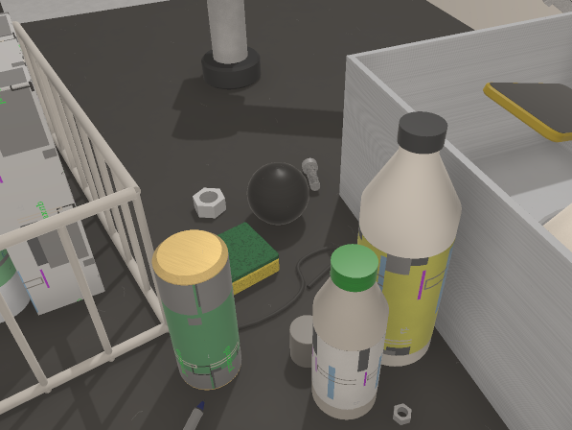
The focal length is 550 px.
The bolt located at (x=311, y=173) is how far from the camera? Answer in a sentence.
The estimated depth of the bolt located at (x=311, y=173) from the camera is 64.4 centimetres.
I'm trying to figure out if pixel (x=226, y=74) or pixel (x=279, y=179) is closer to the camera. Which? Answer in a sentence.
Between pixel (x=226, y=74) and pixel (x=279, y=179), the lens is nearest to pixel (x=279, y=179).
Let me know the depth of the bottle located at (x=349, y=334). Answer in a sentence.
The distance from the camera to the bottle located at (x=349, y=334) is 36.0 centimetres.
Checking: how far is the box located at (x=10, y=152) from my camera right now? Answer in a sentence.
Relative to the camera, the box located at (x=10, y=152) sits at a depth of 40.7 centimetres.
Need depth of pixel (x=372, y=426) from the camera. Answer in a sentence.
Measured from the camera, pixel (x=372, y=426) is 42.3 centimetres away.
Looking at this photo, is pixel (x=141, y=286) or pixel (x=301, y=24) farther from where the picture was taken? Answer in a sentence.
Of pixel (x=141, y=286) and pixel (x=301, y=24), the camera is farther from pixel (x=301, y=24).
